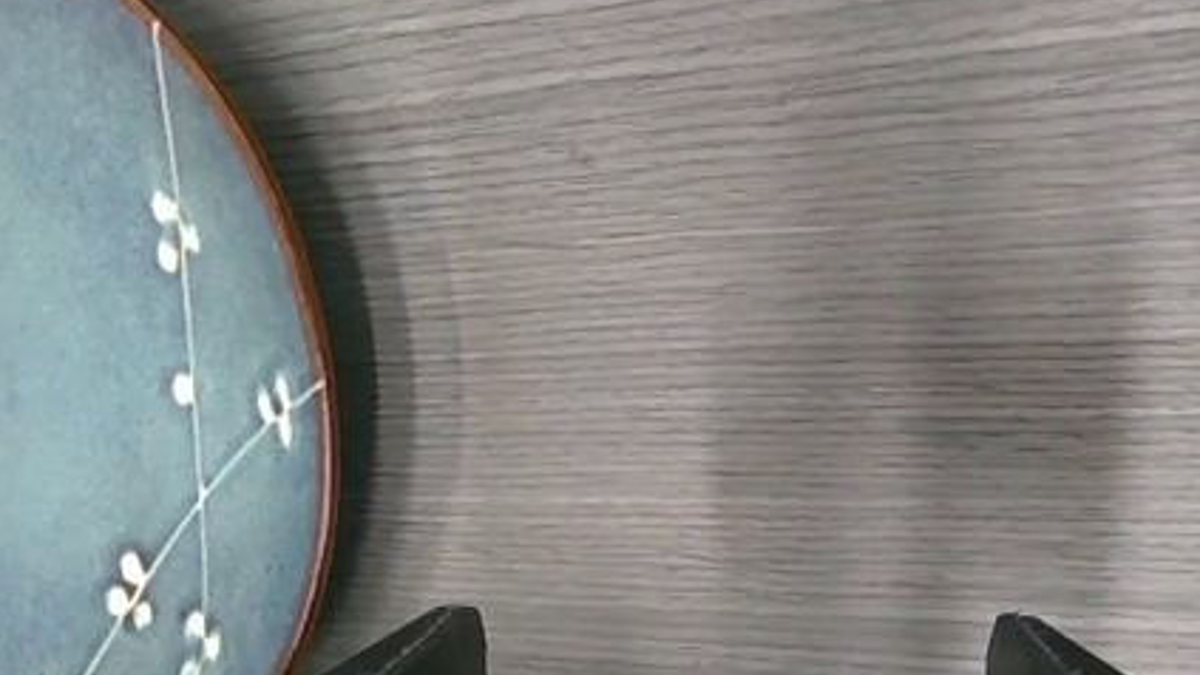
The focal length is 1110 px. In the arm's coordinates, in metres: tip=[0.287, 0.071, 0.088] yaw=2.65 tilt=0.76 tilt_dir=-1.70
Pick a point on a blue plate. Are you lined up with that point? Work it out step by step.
Blue plate: pixel (86, 438)
Where the gripper would land, going straight down: (857, 529)
Error right in the picture ≈ -0.187 m
Error up in the picture ≈ 0.010 m
Picture right, in the arm's axes = (cos(yaw), sin(yaw)) = (cos(2.65), sin(2.65)) = (-0.882, 0.472)
Picture up, in the arm's axes = (-sin(yaw), cos(yaw)) = (-0.472, -0.882)
Move = error right × picture right + error up × picture up = -0.187 × (-0.882, 0.472) + 0.010 × (-0.472, -0.882) = (0.160, -0.097) m
Goal = tip + move = (0.287, 0.071) + (0.160, -0.097) = (0.447, -0.026) m
Length of the move = √(0.160² + (-0.097)²) = 0.187 m
Lined up (within 0.02 m)? 0.187 ≥ 0.02, so no
